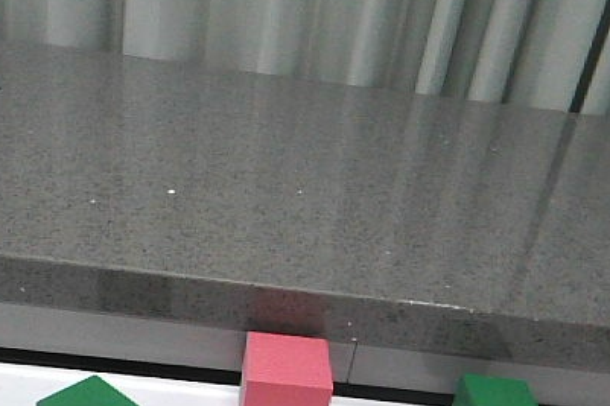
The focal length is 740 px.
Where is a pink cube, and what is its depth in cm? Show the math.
Position in the image: (288, 385)
Edges: (240, 388), (330, 397)
Size in pixels = sqrt((330 - 240)^2 + (397 - 388)^2) = 90 px
Real size: about 6.1 cm
Distance = focal length * real size / size in pixels = 740 * 6.1 / 90 = 50.2 cm
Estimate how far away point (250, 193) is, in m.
0.692
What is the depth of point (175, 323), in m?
0.564
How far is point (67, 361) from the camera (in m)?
0.586
